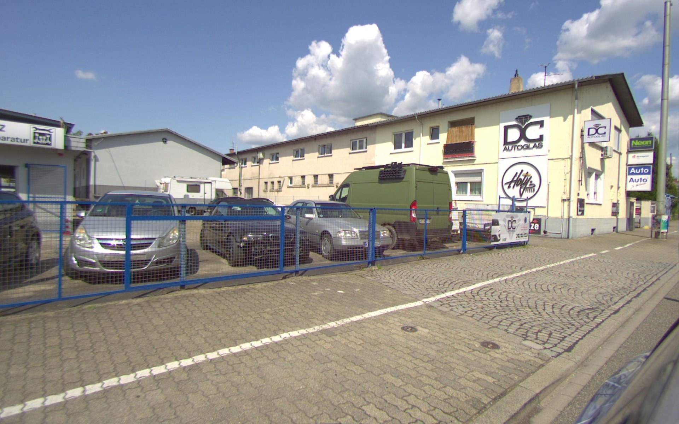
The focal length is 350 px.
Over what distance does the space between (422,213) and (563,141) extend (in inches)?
454

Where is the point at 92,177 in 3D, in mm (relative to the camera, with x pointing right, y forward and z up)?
(-19419, 28097, 2321)

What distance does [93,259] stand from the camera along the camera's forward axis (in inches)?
204

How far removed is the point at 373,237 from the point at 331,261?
3.70 feet

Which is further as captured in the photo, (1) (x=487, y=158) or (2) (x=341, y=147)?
(2) (x=341, y=147)

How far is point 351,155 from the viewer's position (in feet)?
94.3

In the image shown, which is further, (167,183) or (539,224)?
(167,183)

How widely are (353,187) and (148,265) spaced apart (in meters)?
7.78

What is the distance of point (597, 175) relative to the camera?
18566mm

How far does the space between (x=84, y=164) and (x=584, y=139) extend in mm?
37876

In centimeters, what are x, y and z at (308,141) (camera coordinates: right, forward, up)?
(-256, 3335, 606)

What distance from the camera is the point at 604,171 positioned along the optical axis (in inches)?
769

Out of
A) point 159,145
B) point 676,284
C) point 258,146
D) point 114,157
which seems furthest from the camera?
point 258,146

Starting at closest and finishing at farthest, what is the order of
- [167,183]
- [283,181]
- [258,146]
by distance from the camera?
[167,183]
[283,181]
[258,146]

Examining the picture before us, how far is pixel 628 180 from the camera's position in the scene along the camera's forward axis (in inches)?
913

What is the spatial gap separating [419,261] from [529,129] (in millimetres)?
13640

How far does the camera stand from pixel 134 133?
29.9 meters

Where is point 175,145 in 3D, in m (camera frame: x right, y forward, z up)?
(-14.56, 32.10, 5.53)

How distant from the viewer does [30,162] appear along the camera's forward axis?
11014mm

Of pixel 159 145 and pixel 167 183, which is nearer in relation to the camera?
pixel 167 183

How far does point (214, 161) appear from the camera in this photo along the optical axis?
34.5 m

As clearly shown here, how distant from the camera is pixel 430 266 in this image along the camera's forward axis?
801 cm

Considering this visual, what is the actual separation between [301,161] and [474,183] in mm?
17708
